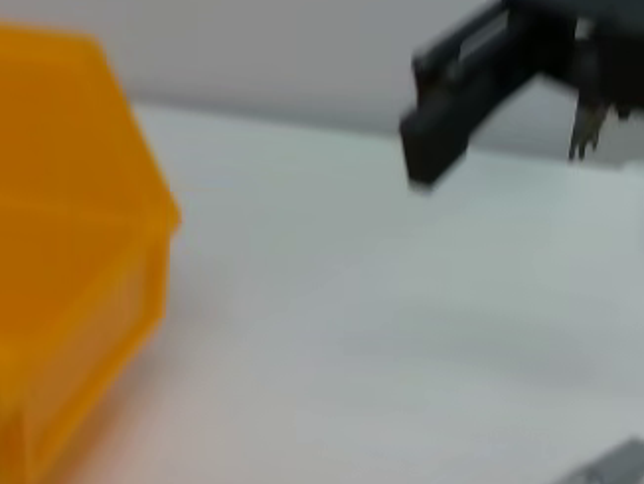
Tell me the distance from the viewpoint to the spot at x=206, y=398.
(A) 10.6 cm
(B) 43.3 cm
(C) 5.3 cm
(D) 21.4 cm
(B)
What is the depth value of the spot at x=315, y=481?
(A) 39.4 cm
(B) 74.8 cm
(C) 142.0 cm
(A)
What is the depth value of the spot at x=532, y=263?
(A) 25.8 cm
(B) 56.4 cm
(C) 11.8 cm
(B)
